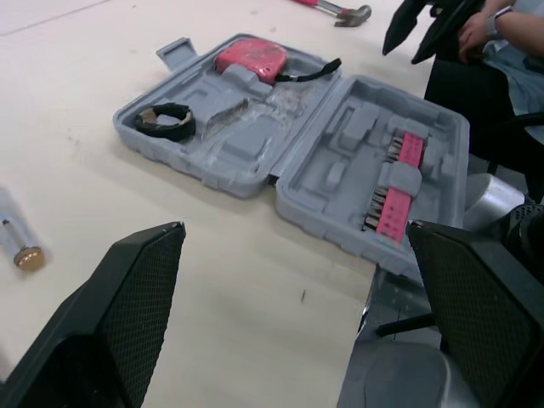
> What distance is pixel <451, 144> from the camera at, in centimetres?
29
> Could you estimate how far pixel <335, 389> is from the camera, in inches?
6
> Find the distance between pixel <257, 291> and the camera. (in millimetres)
187
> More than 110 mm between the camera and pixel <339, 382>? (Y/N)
Y
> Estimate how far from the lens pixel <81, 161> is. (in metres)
0.23
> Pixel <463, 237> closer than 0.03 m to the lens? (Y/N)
N
